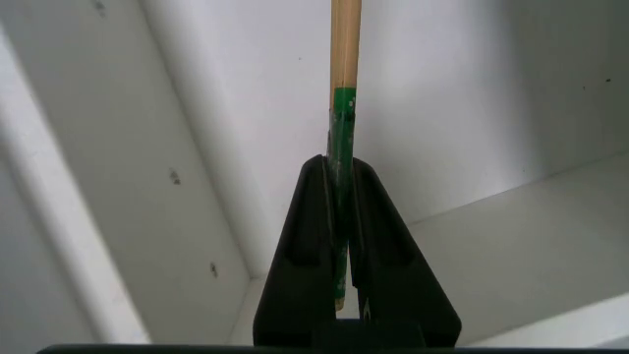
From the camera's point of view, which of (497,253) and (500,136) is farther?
(500,136)

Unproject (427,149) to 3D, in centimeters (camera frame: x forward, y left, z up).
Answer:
(25.1, -8.9, 2.0)

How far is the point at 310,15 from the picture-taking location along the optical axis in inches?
9.31

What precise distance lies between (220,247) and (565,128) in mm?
274

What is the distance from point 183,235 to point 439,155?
193 mm

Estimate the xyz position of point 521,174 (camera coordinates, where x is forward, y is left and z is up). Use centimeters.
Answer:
(24.9, -16.3, 0.1)

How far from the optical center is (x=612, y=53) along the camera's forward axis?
23.7 centimetres

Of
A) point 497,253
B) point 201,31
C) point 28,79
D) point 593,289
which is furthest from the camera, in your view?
point 201,31

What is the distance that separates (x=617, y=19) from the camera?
234 millimetres

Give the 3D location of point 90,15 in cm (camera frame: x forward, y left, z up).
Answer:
(15.9, 11.1, 8.0)

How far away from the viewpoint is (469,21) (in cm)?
24.0

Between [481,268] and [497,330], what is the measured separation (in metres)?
0.05

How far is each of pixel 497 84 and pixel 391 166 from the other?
0.338ft

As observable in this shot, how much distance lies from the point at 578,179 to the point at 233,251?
25.8cm

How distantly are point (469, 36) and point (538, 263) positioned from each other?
16.9 centimetres

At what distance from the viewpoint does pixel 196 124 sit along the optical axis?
0.804 feet

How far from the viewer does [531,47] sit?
0.792ft

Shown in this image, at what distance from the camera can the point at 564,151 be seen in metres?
0.25

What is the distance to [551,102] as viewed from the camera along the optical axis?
245mm

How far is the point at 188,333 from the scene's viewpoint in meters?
0.15

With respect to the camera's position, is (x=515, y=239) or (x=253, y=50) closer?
(x=515, y=239)

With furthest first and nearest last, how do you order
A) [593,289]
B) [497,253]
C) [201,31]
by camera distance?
[201,31]
[497,253]
[593,289]
